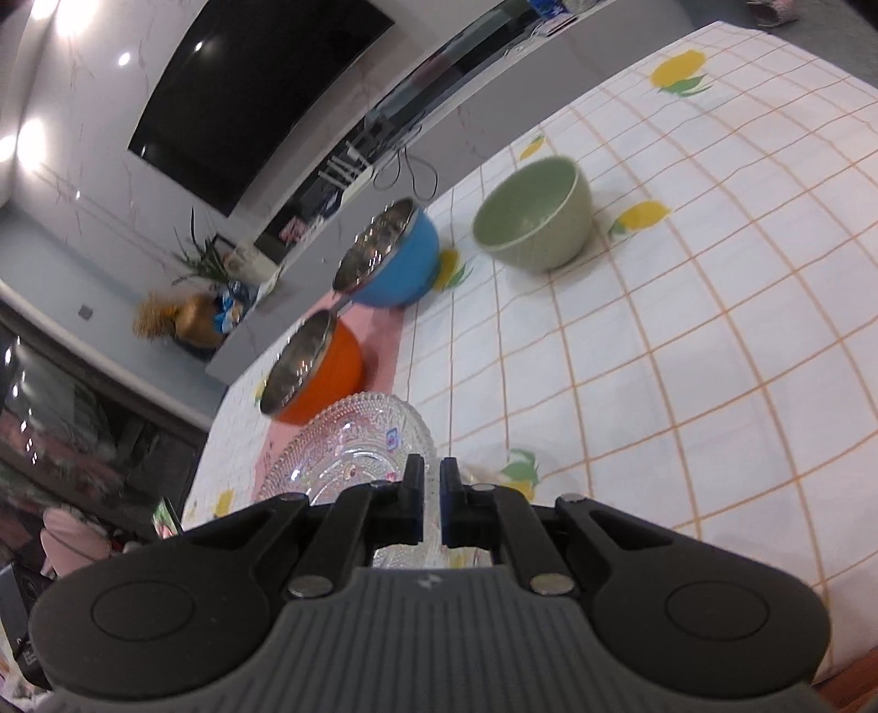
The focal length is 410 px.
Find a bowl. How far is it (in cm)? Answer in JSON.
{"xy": [318, 367], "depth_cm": 36.0}
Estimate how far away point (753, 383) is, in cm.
15.2
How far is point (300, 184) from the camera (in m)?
1.741
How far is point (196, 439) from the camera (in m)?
2.498
